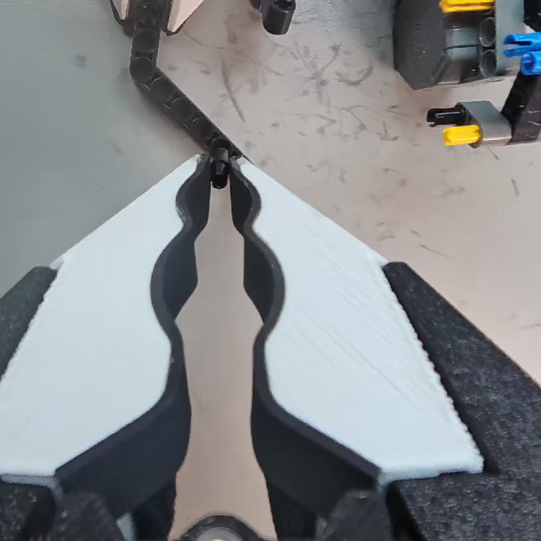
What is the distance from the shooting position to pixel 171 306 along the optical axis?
0.342ft

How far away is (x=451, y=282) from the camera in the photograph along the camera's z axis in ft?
0.64

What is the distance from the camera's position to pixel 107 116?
154mm

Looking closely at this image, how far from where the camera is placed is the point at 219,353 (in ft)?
0.59

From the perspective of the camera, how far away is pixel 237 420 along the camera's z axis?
186mm

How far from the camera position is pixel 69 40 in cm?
14.6

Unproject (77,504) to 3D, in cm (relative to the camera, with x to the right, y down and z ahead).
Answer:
(-2.2, 2.5, 6.1)

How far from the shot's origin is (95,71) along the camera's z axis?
5.90 inches

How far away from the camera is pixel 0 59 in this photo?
0.14m

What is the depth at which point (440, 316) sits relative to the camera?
0.293 feet
